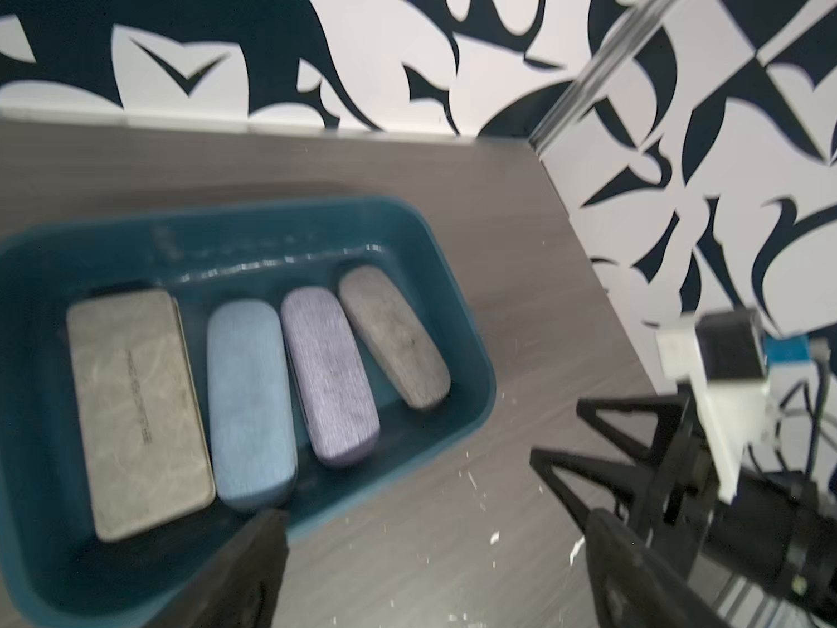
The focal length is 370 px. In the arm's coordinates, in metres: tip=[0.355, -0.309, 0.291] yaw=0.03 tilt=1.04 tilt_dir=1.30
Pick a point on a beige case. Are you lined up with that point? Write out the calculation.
Beige case: at (139, 416)
Where the gripper would land, going straight down: (277, 542)
Error right in the image ~ -0.110 m
Error up in the image ~ 0.070 m
Image right, in the arm's axes = (cos(yaw), sin(yaw)) = (cos(0.03), sin(0.03)) = (1.000, 0.030)
Image up, in the arm's axes = (-sin(yaw), cos(yaw)) = (-0.030, 1.000)
Move = error right * image right + error up * image up = -0.110 * (1.000, 0.030) + 0.070 * (-0.030, 1.000) = (-0.112, 0.067) m
Target = tip + move = (0.355, -0.309) + (-0.112, 0.067) = (0.243, -0.242) m
Length of the move = sqrt((-0.112)**2 + 0.067**2) = 0.131 m
Lined up (within 0.02 m)? 0.131 >= 0.02, so no
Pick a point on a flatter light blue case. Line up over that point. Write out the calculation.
Flatter light blue case: at (251, 416)
Where the gripper would land, going straight down: (277, 542)
Error right in the image ~ -0.041 m
Error up in the image ~ 0.079 m
Image right, in the arm's axes = (cos(yaw), sin(yaw)) = (cos(0.03), sin(0.03)) = (1.000, 0.030)
Image up, in the arm's axes = (-sin(yaw), cos(yaw)) = (-0.030, 1.000)
Move = error right * image right + error up * image up = -0.041 * (1.000, 0.030) + 0.079 * (-0.030, 1.000) = (-0.043, 0.078) m
Target = tip + move = (0.355, -0.309) + (-0.043, 0.078) = (0.312, -0.231) m
Length of the move = sqrt((-0.043)**2 + 0.078**2) = 0.089 m
Lined up already (within 0.02 m)? 0.089 >= 0.02, so no
